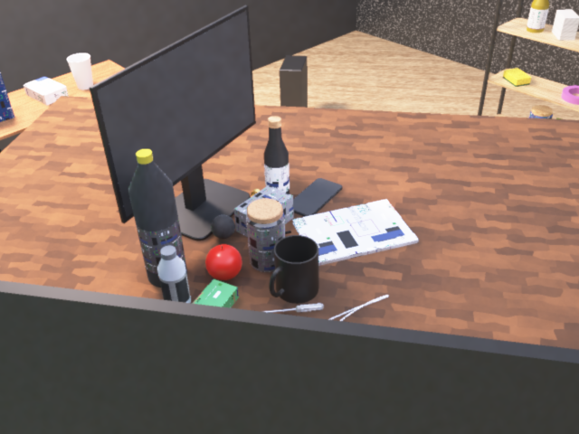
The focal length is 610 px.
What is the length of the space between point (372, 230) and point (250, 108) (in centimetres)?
45.3

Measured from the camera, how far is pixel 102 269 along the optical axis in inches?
53.08

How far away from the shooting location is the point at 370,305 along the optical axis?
1243mm

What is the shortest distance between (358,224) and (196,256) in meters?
0.39

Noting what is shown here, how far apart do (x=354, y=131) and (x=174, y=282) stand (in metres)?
0.85

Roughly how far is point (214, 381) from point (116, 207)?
2.785ft

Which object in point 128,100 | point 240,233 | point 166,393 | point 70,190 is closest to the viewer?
point 166,393

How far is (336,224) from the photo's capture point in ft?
4.74

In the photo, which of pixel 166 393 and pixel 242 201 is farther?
pixel 242 201

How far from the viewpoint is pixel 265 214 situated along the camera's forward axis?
1.25 m

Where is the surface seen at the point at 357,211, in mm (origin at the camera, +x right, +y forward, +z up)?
(165, 1485, 14)

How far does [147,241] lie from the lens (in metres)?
1.22

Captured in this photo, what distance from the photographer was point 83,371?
848 mm

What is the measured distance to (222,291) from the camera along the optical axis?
4.068 feet

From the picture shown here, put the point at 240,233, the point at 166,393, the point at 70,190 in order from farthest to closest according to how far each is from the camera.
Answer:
the point at 70,190 → the point at 240,233 → the point at 166,393

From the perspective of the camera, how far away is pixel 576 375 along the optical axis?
67.8 cm

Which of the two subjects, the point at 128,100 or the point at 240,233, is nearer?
the point at 128,100

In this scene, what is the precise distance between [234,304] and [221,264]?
0.09 m

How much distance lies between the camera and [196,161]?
4.712 feet

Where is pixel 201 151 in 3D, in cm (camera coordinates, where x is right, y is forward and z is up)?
(-21.0, 144.0, 15.6)

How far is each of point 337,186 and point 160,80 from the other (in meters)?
0.55

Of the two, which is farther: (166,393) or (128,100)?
(128,100)

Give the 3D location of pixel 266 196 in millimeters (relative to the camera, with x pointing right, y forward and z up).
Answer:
(-55, 1443, 48)
